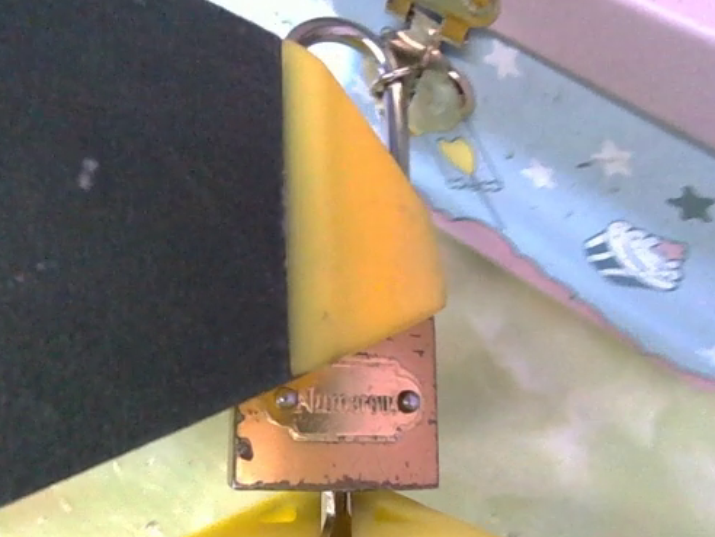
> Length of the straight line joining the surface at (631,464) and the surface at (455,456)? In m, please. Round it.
0.04 metres
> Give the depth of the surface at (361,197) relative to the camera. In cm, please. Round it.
6 centimetres
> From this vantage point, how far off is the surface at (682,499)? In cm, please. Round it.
12 centimetres
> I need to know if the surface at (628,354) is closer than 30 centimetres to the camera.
yes
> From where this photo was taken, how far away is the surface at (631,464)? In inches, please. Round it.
5 inches
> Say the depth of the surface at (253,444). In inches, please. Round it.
3 inches
